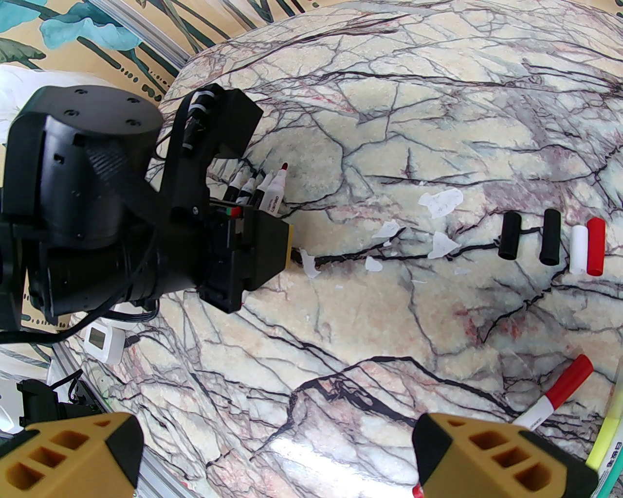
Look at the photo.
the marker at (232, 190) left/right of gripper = left
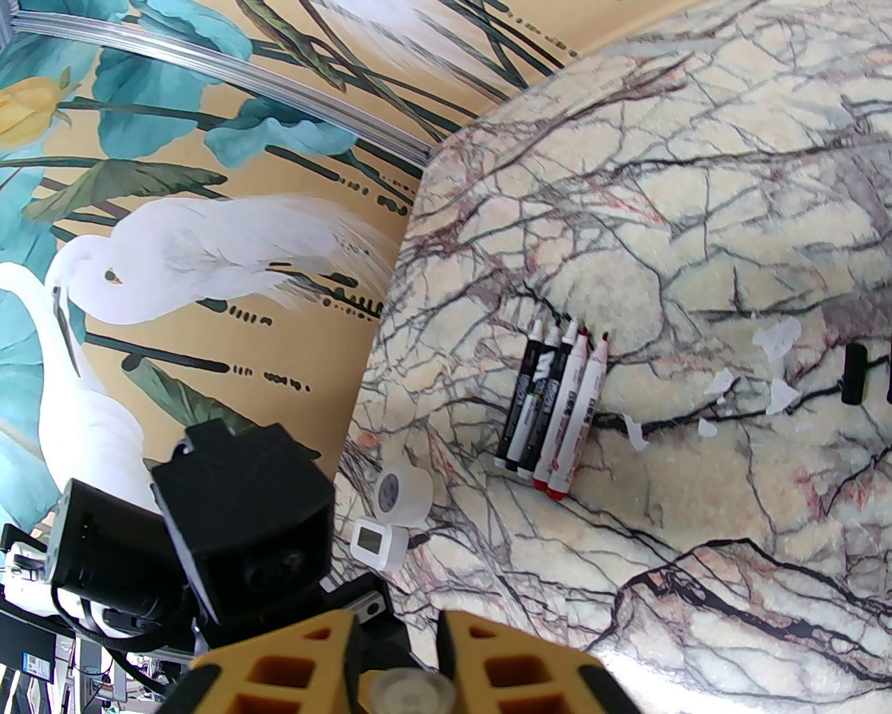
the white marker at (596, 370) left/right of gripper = right
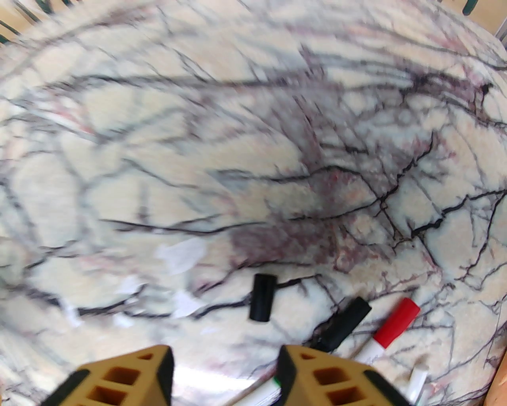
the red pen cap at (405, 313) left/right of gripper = right
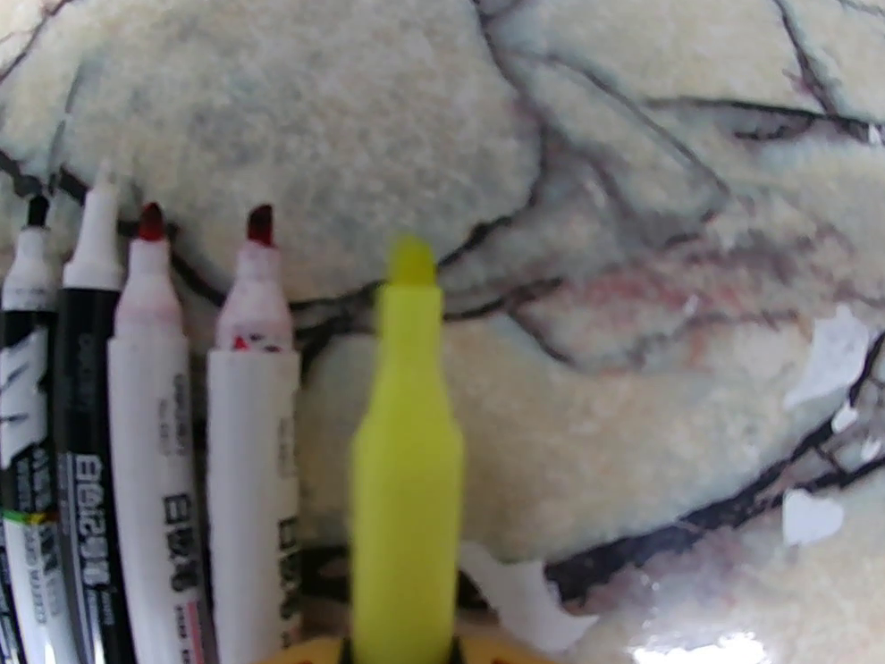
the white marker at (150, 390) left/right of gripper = left
